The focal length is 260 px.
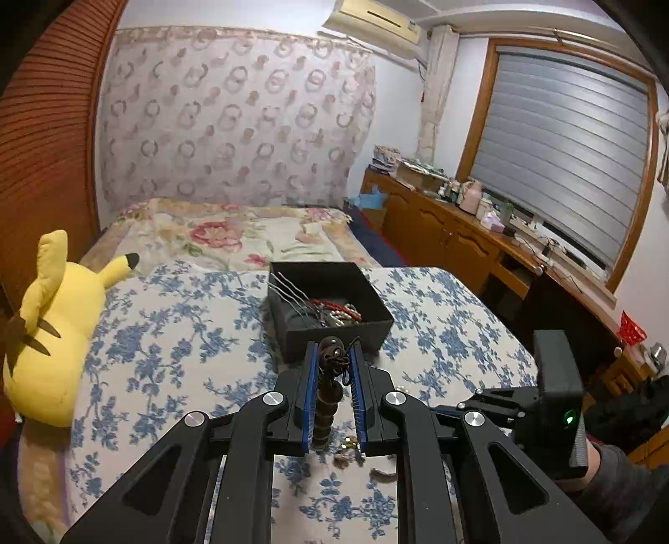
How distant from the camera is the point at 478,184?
1.526 metres

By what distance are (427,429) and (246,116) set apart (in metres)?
2.169

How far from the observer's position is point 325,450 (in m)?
0.205

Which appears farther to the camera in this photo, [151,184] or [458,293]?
[151,184]

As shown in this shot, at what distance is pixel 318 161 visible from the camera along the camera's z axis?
2.054m

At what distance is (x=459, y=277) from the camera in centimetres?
148.4

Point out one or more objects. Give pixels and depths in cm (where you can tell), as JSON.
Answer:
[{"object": "wooden cabinet", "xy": [460, 239], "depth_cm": 145.6}, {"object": "bed", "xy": [218, 234], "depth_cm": 107.5}, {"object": "black open box", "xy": [335, 333]}, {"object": "yellow plush toy", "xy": [46, 335]}, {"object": "brown wooden bead bracelet", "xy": [327, 391]}]

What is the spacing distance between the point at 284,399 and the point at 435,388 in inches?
10.77

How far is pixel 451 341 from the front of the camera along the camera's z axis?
1.227ft

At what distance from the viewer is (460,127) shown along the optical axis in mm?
1713

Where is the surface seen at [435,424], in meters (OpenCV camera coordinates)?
(0.032, 0.044, 0.068)

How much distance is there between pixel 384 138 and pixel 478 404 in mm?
2496

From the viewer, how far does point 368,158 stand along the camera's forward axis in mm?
2241

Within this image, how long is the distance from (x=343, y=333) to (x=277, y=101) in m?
2.067

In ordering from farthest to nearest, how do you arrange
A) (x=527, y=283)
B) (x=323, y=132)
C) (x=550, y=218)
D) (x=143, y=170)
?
(x=323, y=132)
(x=143, y=170)
(x=550, y=218)
(x=527, y=283)

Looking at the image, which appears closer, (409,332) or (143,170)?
(409,332)

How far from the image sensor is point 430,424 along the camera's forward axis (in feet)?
0.215

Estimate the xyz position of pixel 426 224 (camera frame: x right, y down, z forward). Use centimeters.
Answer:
(65.2, -42.5, 170.3)
